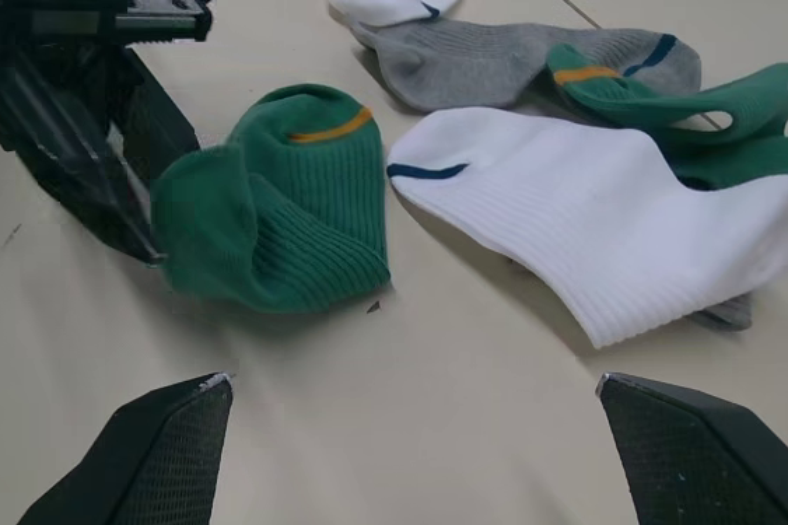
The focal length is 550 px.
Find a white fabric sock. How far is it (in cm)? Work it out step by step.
Pixel: (584, 203)
Endpoints: (389, 173), (767, 282)
Apparent size = √((767 - 389)² + (282 - 173)²) = 393 px
Physical size ≈ 16.5 cm
Depth = focal length × physical size / apparent size = 550 × 16.5 / 393 = 23.1 cm
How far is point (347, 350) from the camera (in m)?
0.209
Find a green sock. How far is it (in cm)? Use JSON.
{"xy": [748, 150], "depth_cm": 25.9}
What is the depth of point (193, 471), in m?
0.083
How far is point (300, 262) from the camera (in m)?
0.203
